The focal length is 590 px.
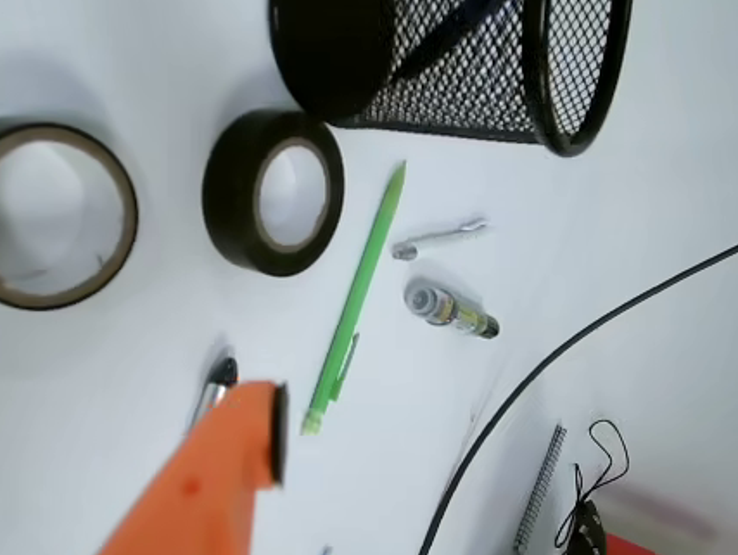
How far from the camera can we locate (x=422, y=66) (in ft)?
0.619

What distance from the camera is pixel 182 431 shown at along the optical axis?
0.220 m

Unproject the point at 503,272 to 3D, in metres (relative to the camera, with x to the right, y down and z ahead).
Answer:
(0.105, -0.004, 0.465)

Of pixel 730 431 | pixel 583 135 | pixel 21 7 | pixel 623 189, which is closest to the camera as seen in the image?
pixel 21 7

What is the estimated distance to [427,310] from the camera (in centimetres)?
33.4

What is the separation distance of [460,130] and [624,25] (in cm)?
7.7

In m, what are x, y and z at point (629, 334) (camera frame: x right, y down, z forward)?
(0.342, 0.074, 0.796)

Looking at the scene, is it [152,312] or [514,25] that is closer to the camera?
[514,25]

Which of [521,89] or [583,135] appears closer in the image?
[521,89]

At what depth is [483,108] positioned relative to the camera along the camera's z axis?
0.186 metres

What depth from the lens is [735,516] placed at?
0.956m

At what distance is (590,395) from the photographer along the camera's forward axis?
2.840 feet

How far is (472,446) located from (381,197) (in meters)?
0.262

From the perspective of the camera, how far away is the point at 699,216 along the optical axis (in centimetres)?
62.8

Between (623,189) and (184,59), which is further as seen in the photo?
(623,189)

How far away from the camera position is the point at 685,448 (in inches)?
35.47

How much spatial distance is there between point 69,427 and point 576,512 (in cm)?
91.1

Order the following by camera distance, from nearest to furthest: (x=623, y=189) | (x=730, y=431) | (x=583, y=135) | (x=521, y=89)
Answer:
1. (x=521, y=89)
2. (x=583, y=135)
3. (x=623, y=189)
4. (x=730, y=431)

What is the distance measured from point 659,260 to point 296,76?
59.0 cm

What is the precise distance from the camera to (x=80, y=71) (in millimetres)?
157

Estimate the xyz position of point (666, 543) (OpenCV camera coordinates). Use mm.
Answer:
(524, 470, 1090)

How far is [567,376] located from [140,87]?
65.8 cm

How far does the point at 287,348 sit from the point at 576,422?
0.664 meters
